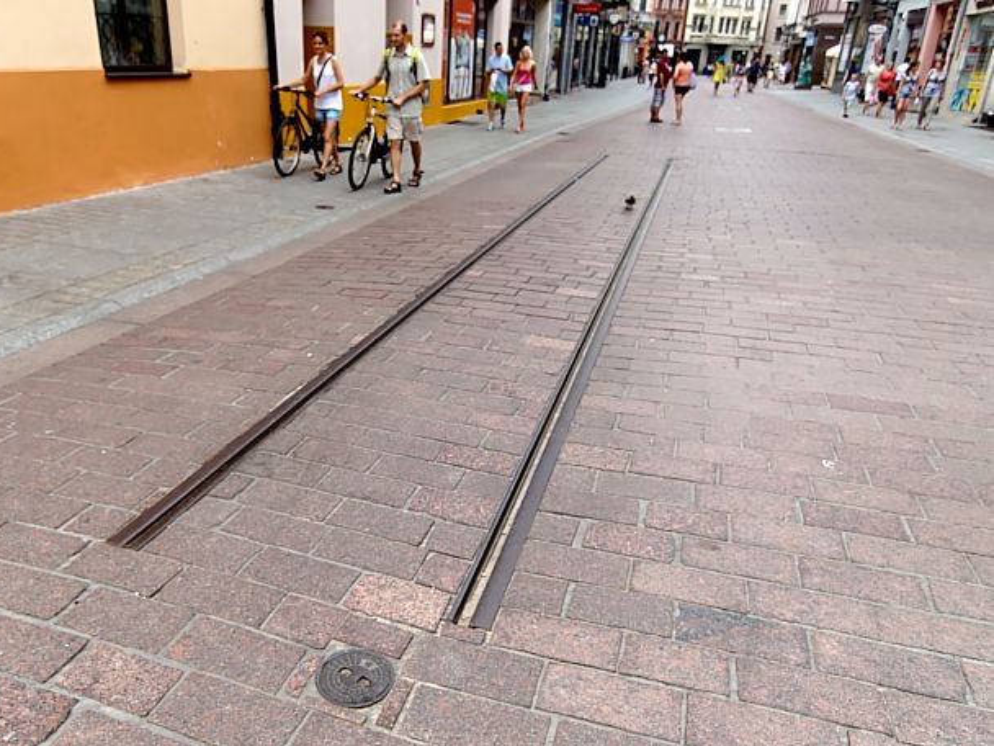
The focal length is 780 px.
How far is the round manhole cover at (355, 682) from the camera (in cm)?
238.3
